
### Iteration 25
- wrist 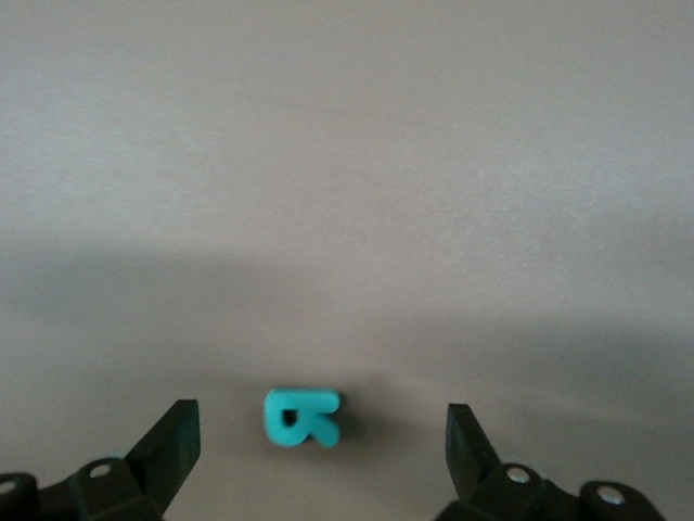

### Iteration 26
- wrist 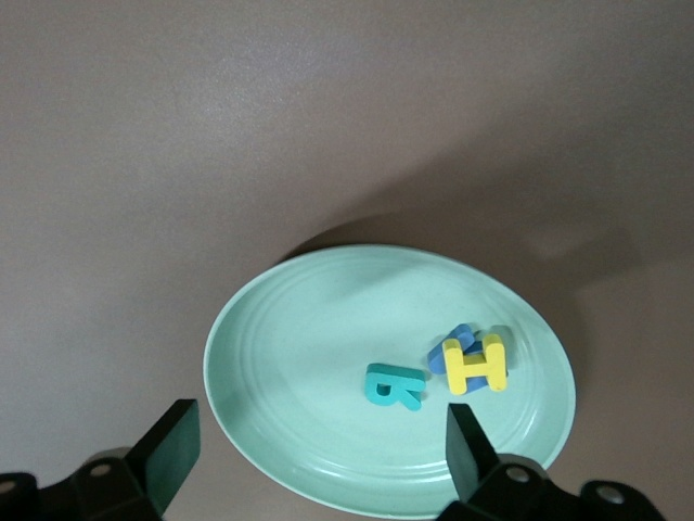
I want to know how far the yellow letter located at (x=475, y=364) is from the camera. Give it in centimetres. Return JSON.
{"answer_cm": 21.2}
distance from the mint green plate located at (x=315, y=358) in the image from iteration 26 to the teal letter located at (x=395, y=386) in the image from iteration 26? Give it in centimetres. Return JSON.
{"answer_cm": 5.0}
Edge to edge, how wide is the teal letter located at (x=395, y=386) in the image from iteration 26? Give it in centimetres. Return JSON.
{"answer_cm": 3.3}
